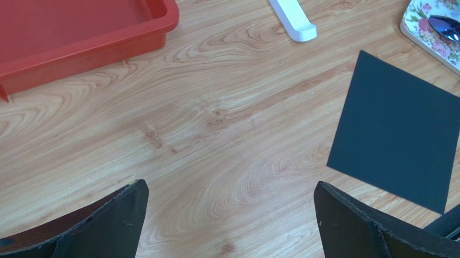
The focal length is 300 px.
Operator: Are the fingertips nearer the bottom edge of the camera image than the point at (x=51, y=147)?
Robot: Yes.
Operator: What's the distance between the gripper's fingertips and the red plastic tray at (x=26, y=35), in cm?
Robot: About 39 centimeters.
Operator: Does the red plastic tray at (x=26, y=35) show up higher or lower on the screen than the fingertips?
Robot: Higher.
